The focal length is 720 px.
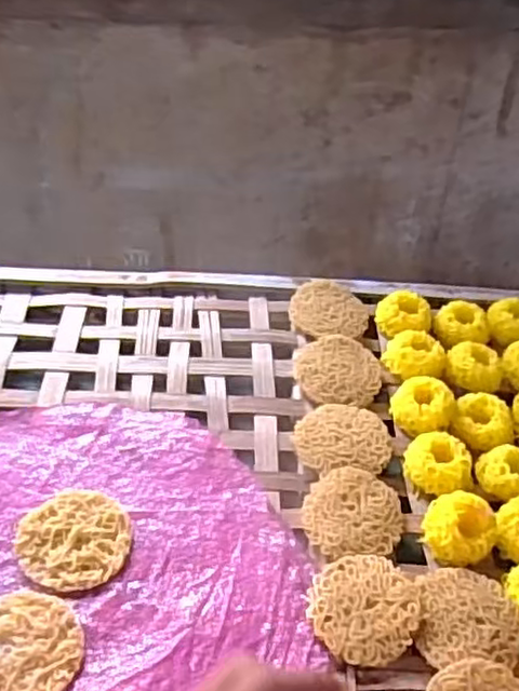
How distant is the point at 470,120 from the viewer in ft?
3.480

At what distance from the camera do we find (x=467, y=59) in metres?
1.013

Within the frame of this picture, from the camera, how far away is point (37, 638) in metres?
0.439

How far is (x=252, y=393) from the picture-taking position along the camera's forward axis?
1.983 feet

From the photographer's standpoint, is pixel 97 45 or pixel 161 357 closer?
pixel 161 357

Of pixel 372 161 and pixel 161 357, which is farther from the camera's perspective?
pixel 372 161

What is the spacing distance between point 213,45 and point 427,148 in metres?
0.347

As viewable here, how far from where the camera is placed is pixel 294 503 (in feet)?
1.751

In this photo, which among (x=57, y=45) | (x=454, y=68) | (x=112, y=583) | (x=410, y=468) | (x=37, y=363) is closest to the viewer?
(x=112, y=583)

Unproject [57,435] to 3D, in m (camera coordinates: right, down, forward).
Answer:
(-0.152, 0.069, 0.555)

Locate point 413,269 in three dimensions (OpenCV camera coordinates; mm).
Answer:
(257, -127, 1200)

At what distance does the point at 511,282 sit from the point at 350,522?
86.6 cm

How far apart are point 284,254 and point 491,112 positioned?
0.367 m

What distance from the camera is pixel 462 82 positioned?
1.026 meters

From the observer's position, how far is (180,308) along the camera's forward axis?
0.671m

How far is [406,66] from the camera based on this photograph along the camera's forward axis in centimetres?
99.8

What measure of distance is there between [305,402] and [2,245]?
658 mm

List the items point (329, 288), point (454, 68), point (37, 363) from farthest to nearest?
1. point (454, 68)
2. point (329, 288)
3. point (37, 363)

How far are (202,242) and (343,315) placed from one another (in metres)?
0.495

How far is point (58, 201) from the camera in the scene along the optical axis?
1.049 m

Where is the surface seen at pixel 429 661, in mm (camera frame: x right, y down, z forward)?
(107, 198, 440)

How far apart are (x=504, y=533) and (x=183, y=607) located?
23.2cm

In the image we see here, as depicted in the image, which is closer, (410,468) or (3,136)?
(410,468)
